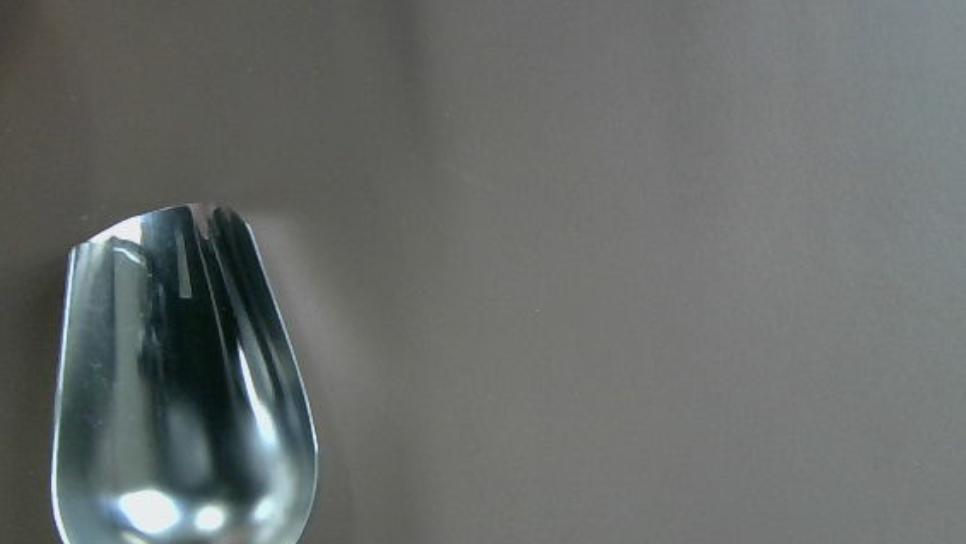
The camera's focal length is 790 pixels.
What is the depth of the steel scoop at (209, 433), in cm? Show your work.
Actual span ≈ 9.3 cm
Opposite edges: (55, 433), (313, 433)
Span in the image = 313 - 55 = 258 px
Depth = focal length * actual span / span in the image = 790 * 9.3 / 258 = 28.5 cm
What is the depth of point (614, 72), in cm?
30.8
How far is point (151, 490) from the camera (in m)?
0.289
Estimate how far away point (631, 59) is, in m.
0.308
